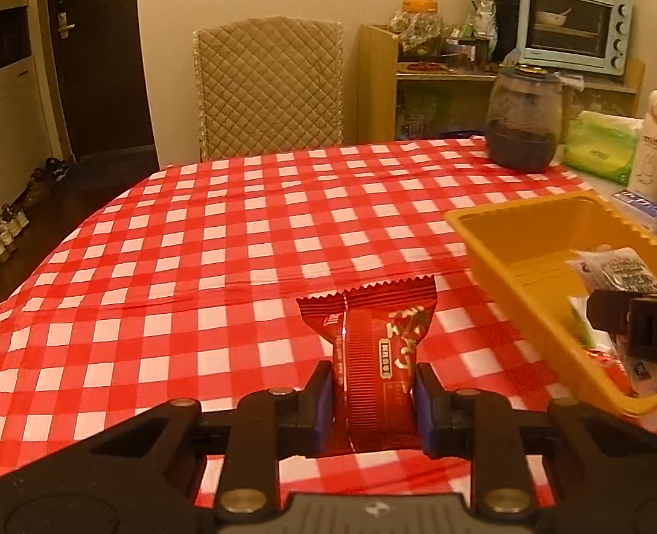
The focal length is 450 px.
> From where this photo was taken, how far away is the point at [241, 325]?
around 40.5 cm
> Does the red snack packet at [372, 357] lie beyond 20 cm of the camera?
no
> Say the depth of the point at [469, 468].
around 27.4 cm
> How far is the point at [182, 360] from where the picture was taken?
around 37.3 cm
> Looking at this photo, is the point at [184, 41] or the point at [87, 306] farther from where the picture was taken?
the point at [184, 41]
